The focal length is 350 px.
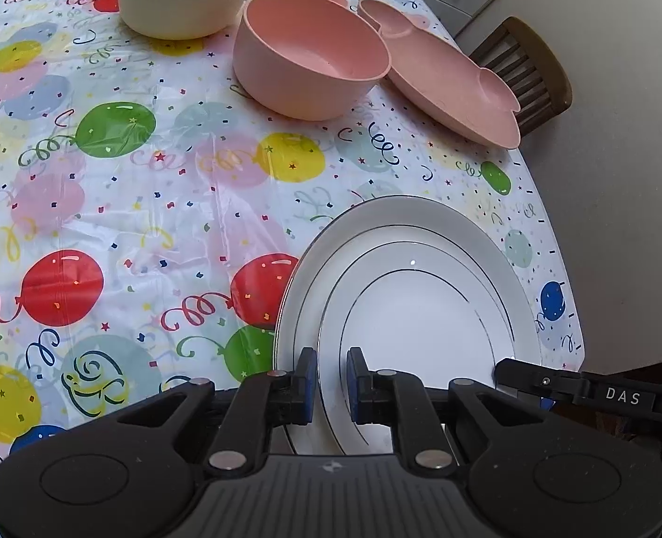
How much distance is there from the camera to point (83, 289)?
0.141 meters

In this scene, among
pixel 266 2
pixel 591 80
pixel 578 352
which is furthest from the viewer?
pixel 591 80

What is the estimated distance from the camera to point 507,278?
22.6 centimetres

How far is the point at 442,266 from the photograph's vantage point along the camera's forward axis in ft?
0.685

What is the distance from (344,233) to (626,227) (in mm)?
969

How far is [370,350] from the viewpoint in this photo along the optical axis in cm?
17.4

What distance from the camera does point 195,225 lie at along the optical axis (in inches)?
6.97

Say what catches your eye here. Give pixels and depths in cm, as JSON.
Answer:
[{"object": "larger white plate", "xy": [373, 222], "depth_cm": 18.8}, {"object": "wooden chair", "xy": [529, 69], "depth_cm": 82.2}, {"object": "pink divided plate", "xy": [453, 81], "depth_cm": 35.3}, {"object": "pink bowl", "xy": [312, 55], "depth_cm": 25.4}, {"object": "balloon-print cloth", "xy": [114, 222], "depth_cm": 15.8}, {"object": "smaller white plate", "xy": [429, 315], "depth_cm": 19.7}]

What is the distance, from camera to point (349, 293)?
17.6 centimetres

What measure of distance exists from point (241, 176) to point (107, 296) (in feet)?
0.337

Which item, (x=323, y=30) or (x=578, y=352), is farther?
(x=578, y=352)

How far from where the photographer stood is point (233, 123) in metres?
0.208

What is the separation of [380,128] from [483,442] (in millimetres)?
256

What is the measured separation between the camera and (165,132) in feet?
0.608

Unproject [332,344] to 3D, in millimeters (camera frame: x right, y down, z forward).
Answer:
(1, 36, 164)

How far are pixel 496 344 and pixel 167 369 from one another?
0.198m

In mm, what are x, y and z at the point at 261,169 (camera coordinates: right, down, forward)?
(-42, -61, 207)

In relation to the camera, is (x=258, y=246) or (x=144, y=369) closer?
(x=144, y=369)
